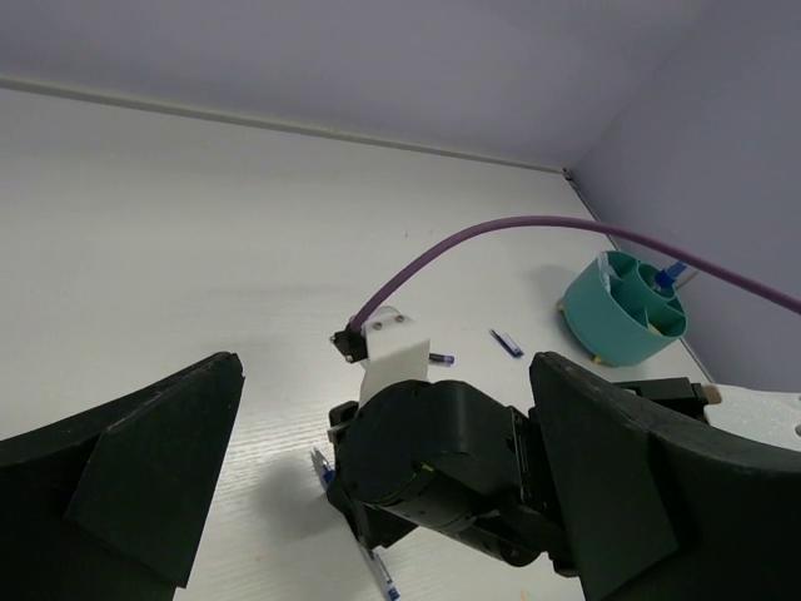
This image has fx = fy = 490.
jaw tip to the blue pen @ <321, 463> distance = 30.6 centimetres
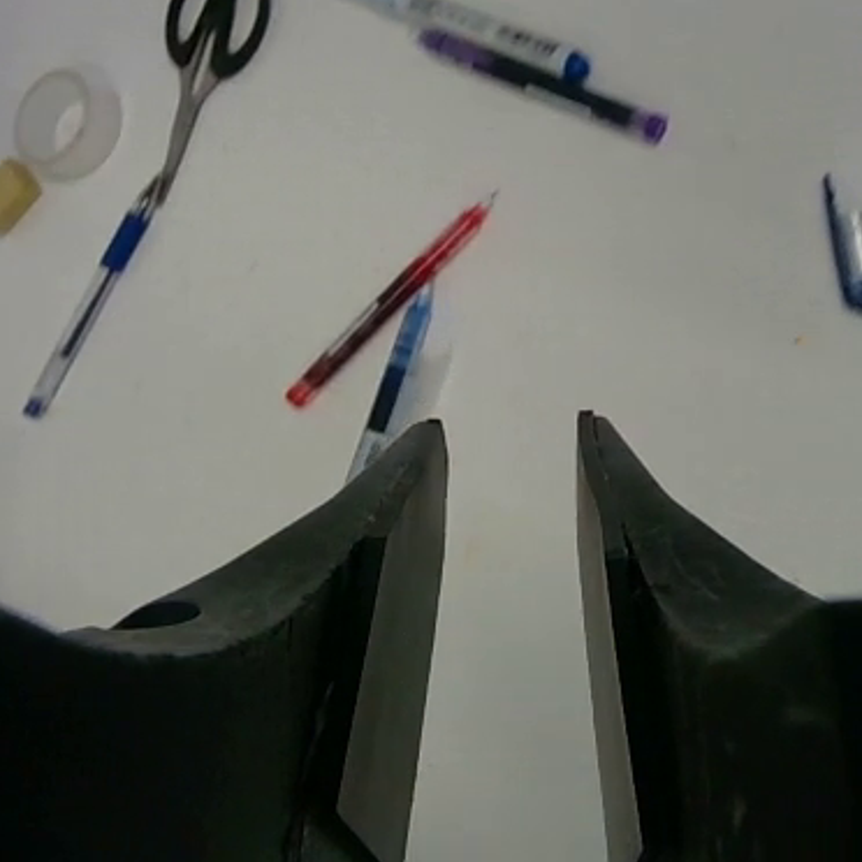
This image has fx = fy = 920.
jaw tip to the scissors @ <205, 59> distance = 34.7 centimetres
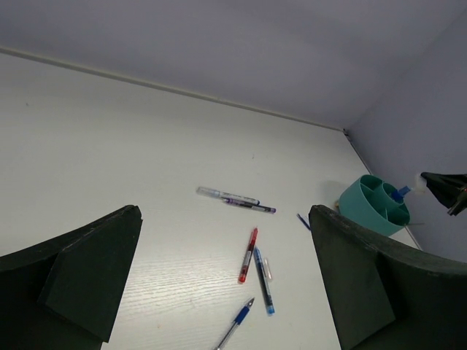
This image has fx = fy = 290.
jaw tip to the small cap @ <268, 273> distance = 38.6 centimetres
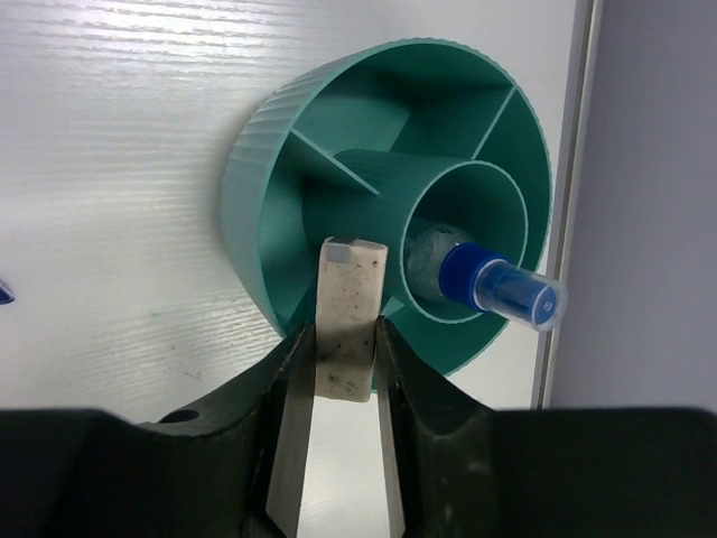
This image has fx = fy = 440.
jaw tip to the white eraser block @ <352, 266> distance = 2.3 centimetres
